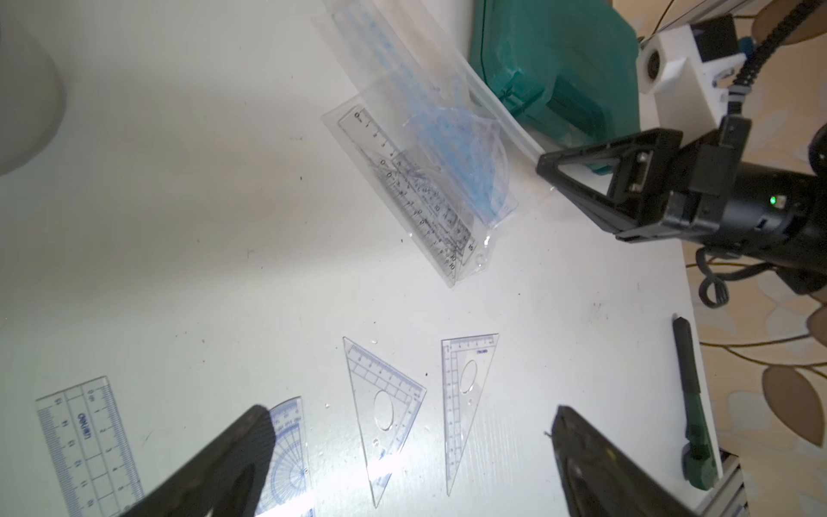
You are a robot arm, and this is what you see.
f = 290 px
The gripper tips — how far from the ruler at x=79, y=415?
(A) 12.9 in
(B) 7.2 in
(B) 7.2 in
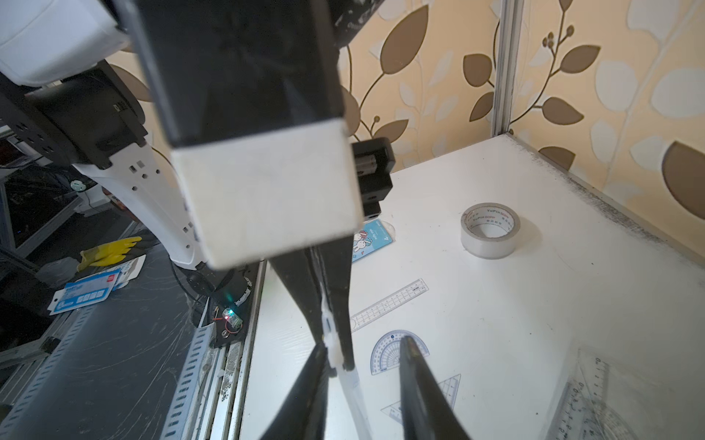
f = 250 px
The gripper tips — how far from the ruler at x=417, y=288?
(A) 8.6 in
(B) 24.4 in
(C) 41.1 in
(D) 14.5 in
(D) 14.5 in
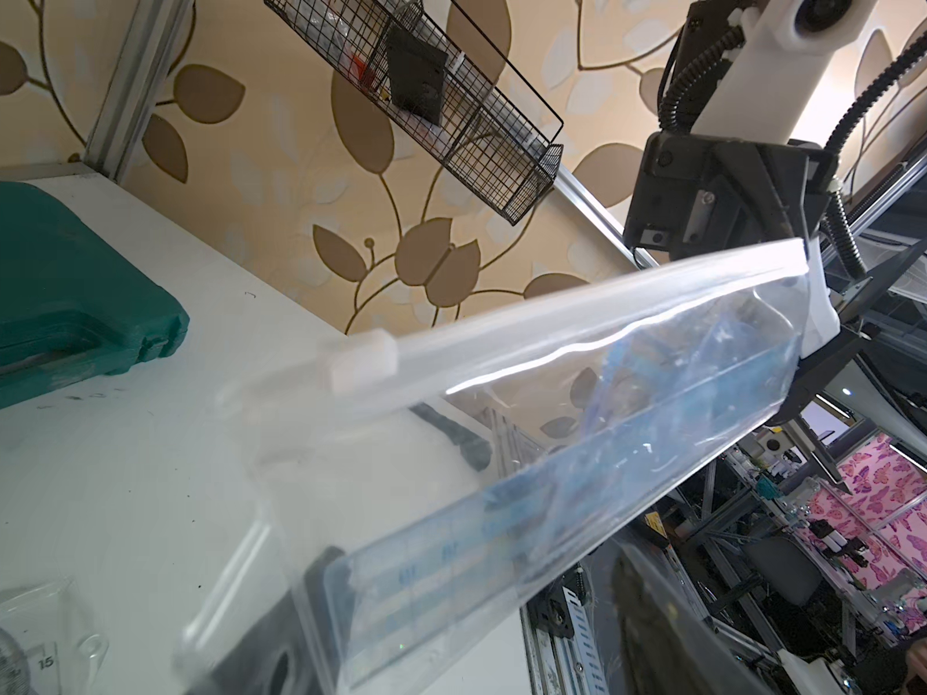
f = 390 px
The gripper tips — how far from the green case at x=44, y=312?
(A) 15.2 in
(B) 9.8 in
(A) 15.2 in
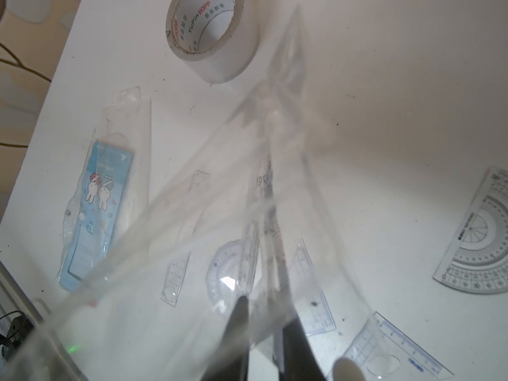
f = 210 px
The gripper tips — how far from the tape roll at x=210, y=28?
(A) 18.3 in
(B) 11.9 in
(B) 11.9 in
